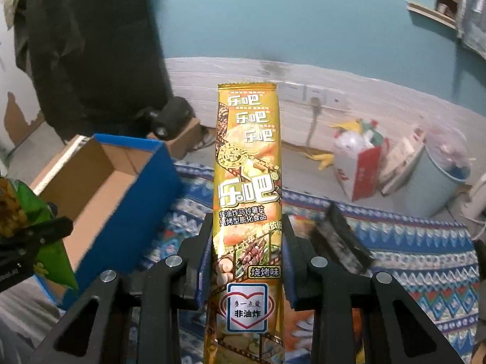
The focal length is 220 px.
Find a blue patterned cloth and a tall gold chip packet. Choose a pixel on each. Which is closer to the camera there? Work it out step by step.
Blue patterned cloth: pixel (417, 264), depth ≈ 26.5 cm
Tall gold chip packet: pixel (244, 320), depth ≈ 7.9 cm
Depths: 7.9 < 26.5
Closer to the camera: tall gold chip packet
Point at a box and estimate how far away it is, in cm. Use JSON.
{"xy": [117, 186], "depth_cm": 43.9}
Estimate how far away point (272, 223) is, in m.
0.10
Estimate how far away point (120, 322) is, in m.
0.05
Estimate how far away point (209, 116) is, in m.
1.08
